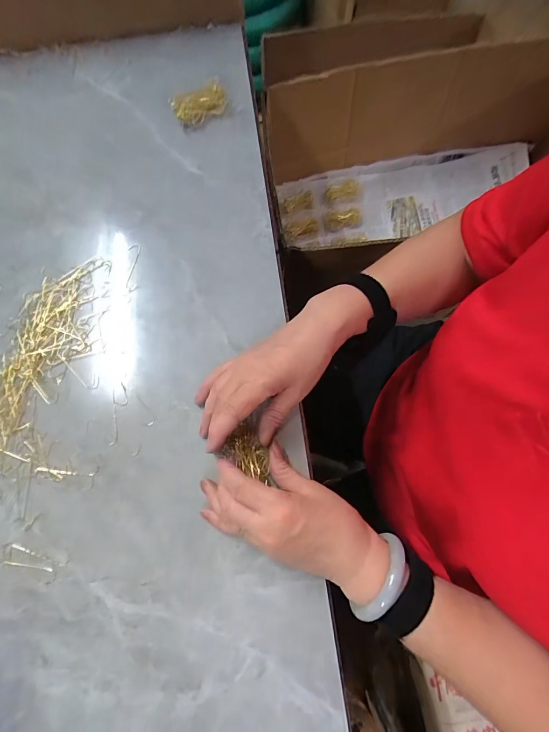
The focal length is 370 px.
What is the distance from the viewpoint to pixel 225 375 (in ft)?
1.110

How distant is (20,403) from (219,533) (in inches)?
9.61

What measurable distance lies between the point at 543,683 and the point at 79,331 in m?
0.496

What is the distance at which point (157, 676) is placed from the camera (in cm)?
29.7

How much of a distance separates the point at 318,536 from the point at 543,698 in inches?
7.01

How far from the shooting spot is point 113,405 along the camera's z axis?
37.1 centimetres

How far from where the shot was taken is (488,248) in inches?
12.26

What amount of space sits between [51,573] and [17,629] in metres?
0.048

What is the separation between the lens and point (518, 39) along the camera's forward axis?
0.611 metres

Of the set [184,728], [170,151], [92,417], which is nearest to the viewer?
[184,728]

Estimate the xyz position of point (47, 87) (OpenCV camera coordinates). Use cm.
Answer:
(-32.7, -40.0, 52.7)

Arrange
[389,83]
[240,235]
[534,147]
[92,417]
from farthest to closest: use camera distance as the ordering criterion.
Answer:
[534,147], [389,83], [240,235], [92,417]

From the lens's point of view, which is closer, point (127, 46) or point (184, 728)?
point (184, 728)

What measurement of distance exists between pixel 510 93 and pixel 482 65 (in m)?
0.117

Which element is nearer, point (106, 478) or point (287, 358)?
point (287, 358)

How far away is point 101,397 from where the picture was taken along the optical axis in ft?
1.229

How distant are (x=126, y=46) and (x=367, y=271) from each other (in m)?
0.514

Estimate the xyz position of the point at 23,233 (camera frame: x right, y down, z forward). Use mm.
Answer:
(-317, -167, 463)

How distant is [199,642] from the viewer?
0.305 metres

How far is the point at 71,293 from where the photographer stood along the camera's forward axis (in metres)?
0.418

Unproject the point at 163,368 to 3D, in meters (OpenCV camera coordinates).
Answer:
(-0.117, 0.002, 0.386)

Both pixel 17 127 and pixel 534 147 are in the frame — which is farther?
pixel 534 147

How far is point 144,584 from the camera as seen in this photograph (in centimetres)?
32.0
